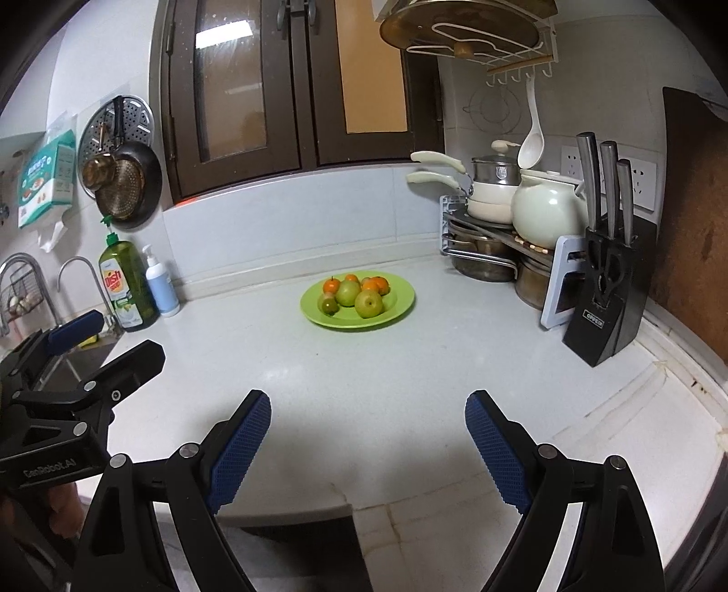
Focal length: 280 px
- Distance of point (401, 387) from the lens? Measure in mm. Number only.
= 356
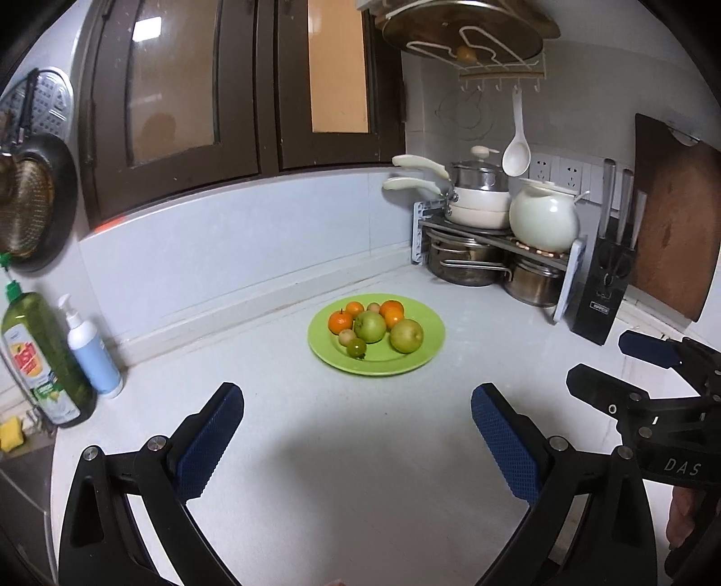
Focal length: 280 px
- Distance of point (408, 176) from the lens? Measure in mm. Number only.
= 622
